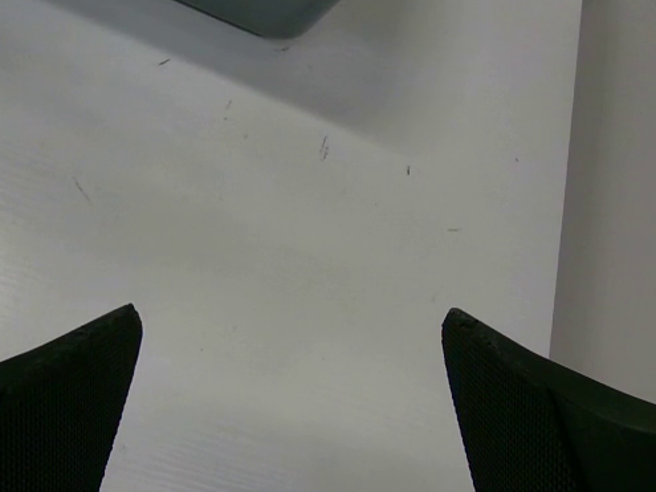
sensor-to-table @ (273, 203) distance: 33.1 cm
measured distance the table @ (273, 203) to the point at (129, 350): 20.1 cm
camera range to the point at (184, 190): 30.6 cm
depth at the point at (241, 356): 30.3 cm
